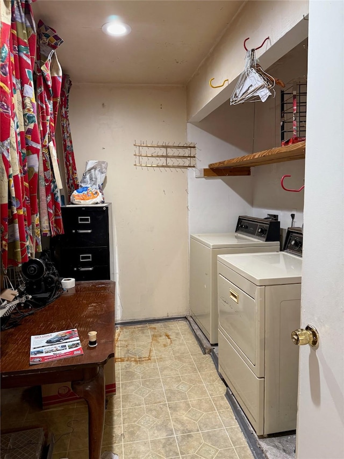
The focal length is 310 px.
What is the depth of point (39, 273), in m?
2.041
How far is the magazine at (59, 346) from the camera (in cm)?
140.4
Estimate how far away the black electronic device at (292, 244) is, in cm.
247.7
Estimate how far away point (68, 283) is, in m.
2.277
